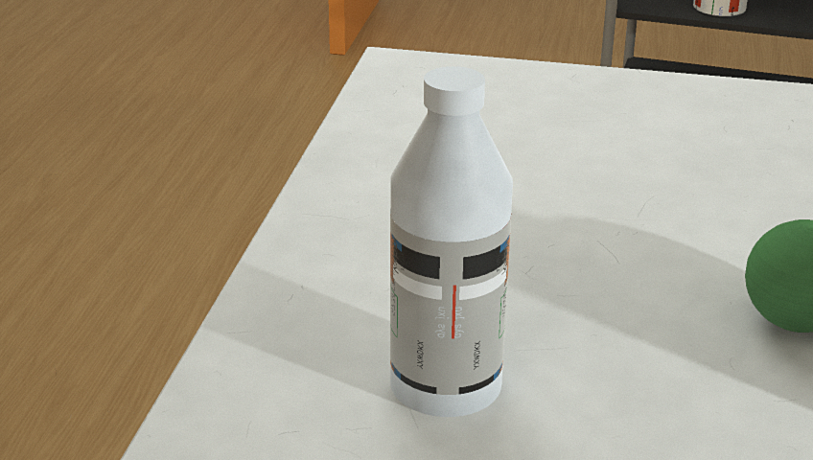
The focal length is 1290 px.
Q: Less than 120cm between the lens and the bottle seen at 449,254? (yes/no)
A: yes
Q: Camera distance of the point at 784,302? (in centimetres)
A: ~73.8cm
Q: Tell me if the point at 574,262 is nearer to the camera than 200cm. (yes/no)
A: yes
Q: In this picture, how far from the camera is the point at 238,80? (in centimetres)
A: ~301.2cm
Q: Estimate the distance between the camera and the point at 222,260. (in centimetres)
A: ~232.1cm
Q: The point at 790,167 and the point at 8,282: which of them is farther from the lens?
A: the point at 8,282
